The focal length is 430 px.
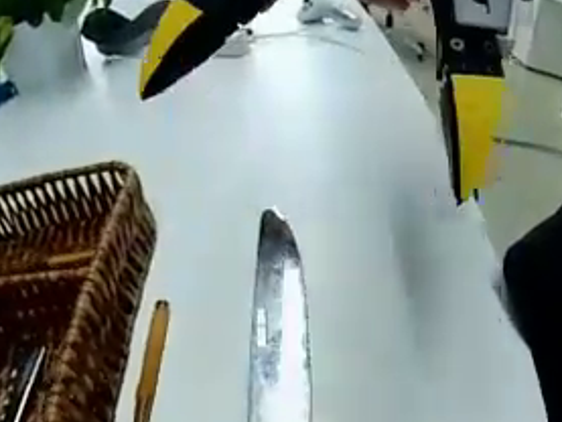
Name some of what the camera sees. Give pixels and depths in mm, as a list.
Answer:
- knife [274,380]: 122 mm

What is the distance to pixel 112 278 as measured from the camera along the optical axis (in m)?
0.214

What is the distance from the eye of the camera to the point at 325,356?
0.692 ft

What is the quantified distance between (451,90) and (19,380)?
0.858 ft

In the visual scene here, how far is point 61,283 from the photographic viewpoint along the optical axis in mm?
206

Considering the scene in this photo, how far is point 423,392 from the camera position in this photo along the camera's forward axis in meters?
0.192

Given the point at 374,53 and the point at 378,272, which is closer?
the point at 378,272

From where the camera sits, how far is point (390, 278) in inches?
9.86

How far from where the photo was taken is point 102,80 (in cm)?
58.3

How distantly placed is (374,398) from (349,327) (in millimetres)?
44

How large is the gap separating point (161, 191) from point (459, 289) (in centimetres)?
22.9

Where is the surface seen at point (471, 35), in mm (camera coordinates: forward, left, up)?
(156, -75, 79)

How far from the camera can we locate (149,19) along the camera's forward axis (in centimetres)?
60.9

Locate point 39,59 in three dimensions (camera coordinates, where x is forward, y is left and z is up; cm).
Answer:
(60.1, 37.5, 28.2)

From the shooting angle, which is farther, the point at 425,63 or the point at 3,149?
the point at 425,63

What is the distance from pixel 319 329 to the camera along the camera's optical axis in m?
0.224

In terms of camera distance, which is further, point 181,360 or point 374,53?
point 374,53

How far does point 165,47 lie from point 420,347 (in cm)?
19.9
